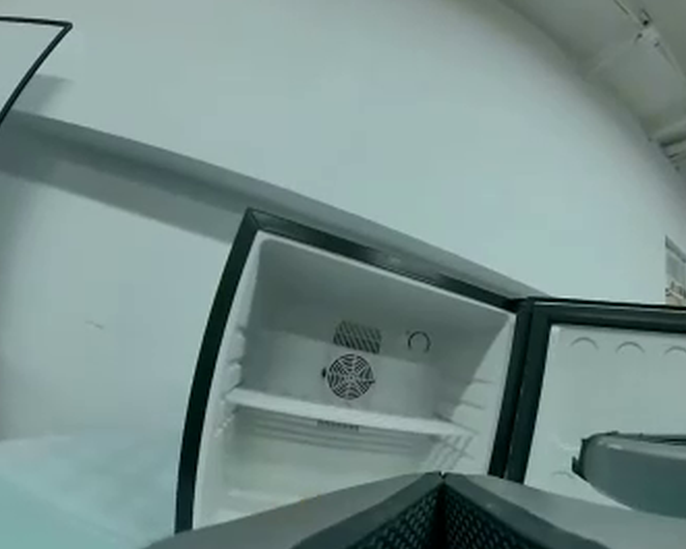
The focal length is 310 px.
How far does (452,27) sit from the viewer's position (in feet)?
3.905

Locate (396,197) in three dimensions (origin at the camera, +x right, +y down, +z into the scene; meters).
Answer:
(0.159, -0.242, 0.970)

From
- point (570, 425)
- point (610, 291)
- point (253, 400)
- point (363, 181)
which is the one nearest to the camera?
point (570, 425)

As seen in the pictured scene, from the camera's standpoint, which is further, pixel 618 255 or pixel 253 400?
pixel 618 255

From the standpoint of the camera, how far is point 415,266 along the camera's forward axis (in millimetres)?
405

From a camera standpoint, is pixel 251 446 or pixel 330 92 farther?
pixel 330 92

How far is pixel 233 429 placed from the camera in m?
0.482

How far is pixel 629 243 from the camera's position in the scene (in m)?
1.184

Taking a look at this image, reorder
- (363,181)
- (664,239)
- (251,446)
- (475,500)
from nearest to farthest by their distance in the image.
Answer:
(475,500), (251,446), (363,181), (664,239)

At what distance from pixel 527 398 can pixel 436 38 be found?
144.0cm

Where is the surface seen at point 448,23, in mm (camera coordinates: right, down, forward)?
(385, -1156, 1191)

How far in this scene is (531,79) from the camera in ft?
4.066

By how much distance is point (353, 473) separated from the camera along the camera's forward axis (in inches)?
20.64

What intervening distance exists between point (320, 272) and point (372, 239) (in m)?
0.611

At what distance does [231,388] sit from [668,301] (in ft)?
7.248

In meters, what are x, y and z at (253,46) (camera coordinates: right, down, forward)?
(-0.335, -0.747, 0.980)

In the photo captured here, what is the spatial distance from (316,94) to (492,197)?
697 millimetres

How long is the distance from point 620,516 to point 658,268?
2100 millimetres

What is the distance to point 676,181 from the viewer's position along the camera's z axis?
1.472 m

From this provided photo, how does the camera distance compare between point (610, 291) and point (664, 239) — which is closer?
point (610, 291)

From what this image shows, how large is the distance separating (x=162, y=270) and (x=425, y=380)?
81.5 cm

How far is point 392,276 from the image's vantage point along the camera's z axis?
1.290ft

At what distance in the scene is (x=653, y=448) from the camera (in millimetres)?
63
